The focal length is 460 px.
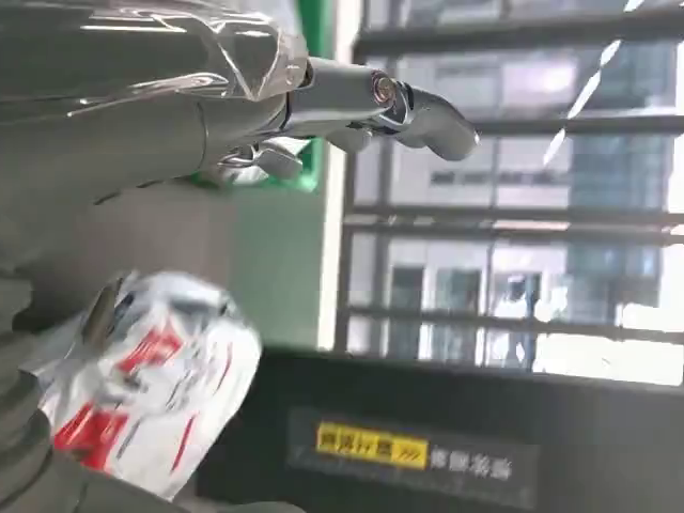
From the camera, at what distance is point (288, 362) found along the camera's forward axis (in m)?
0.378

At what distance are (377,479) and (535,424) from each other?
12.4 cm

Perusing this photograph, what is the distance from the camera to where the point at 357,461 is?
1.152 feet

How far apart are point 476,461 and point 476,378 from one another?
58mm

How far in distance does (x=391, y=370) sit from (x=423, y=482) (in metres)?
0.085

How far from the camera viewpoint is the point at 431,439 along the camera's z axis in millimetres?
335

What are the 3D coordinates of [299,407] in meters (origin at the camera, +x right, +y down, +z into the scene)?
(-0.034, 0.122, 0.370)

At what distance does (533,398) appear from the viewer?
31.5 cm

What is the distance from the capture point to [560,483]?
30.5cm

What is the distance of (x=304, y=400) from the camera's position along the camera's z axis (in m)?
0.369

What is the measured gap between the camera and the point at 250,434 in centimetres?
38.1

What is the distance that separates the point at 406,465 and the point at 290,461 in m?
0.095

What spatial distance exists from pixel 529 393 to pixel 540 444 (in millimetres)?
35

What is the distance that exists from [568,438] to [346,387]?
0.162m

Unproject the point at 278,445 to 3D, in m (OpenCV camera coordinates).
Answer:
(-0.051, 0.153, 0.372)

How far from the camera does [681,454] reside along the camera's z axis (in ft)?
0.928

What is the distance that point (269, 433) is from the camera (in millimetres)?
376

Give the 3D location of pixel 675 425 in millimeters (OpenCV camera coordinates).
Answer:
(217, 110, 285)
